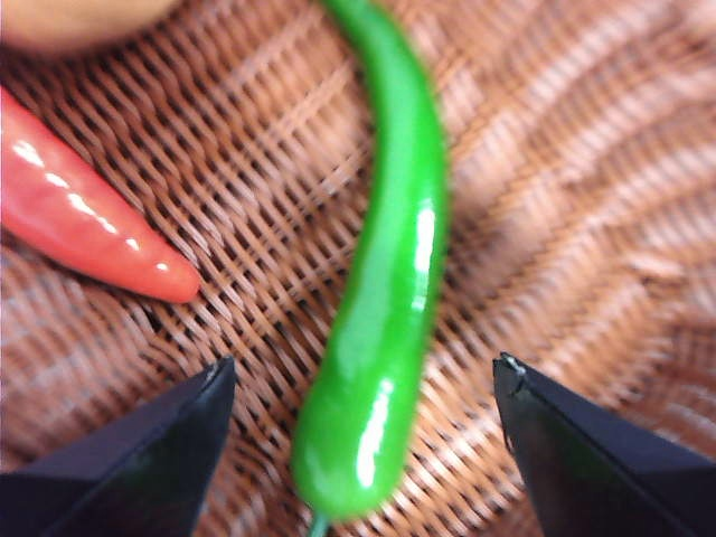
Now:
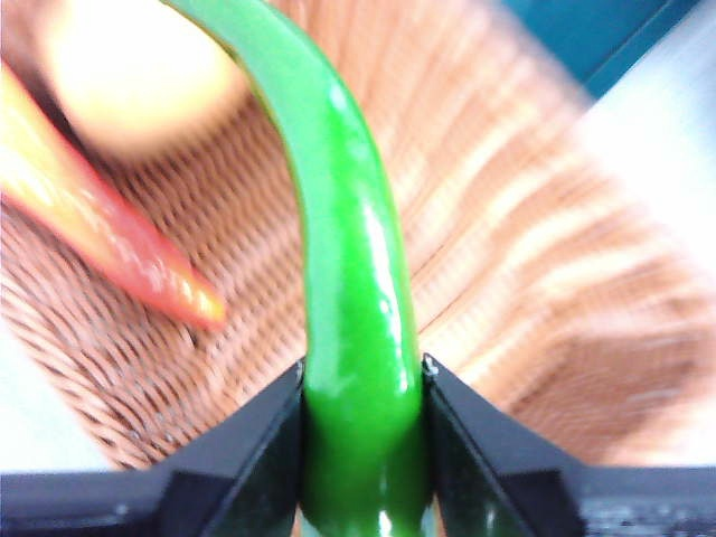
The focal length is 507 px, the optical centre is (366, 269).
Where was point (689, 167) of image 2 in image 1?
out of view
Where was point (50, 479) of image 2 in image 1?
on the gripper
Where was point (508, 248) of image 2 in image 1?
[608, 193]
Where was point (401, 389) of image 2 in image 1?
moved
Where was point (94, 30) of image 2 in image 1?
out of view
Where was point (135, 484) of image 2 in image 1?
on the gripper
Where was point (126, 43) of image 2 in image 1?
out of view
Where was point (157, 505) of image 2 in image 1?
on the gripper
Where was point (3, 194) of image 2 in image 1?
out of view
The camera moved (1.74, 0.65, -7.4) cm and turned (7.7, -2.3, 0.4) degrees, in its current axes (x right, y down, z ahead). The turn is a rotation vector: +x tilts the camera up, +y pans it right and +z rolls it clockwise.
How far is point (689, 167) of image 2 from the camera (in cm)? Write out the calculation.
Match in image 1: out of view, so can't triangulate
Depth ≈ 24.9 cm
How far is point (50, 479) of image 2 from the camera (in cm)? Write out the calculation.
Match in image 1: it moves with the camera, so can't triangulate
Depth ≈ 6.4 cm
